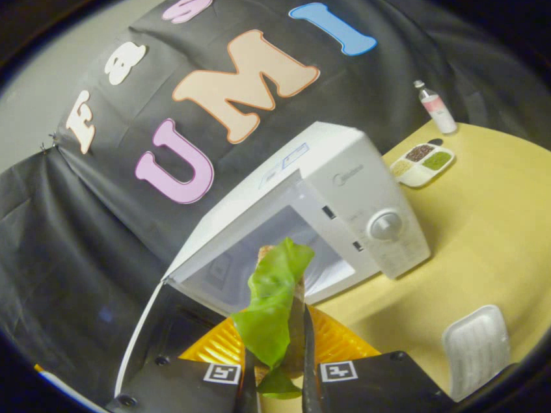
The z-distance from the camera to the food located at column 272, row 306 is 0.099 m.
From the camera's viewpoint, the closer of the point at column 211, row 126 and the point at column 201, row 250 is the point at column 201, row 250.
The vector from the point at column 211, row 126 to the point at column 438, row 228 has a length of 0.652 m.
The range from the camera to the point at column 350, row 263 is 0.292 m.
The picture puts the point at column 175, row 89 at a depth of 0.515 m.
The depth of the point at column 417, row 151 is 0.449 m.
